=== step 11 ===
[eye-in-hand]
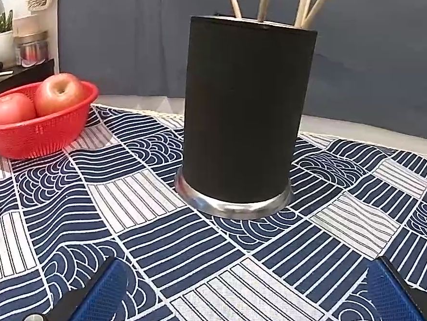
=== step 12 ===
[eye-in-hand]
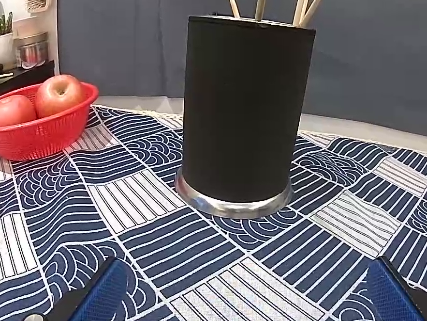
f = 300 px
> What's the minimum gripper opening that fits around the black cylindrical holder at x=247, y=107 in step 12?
97 millimetres or so.
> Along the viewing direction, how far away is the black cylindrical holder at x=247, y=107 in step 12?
Roughly 216 millimetres from the viewpoint.
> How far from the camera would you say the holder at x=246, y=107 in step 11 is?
The depth is 216 millimetres.
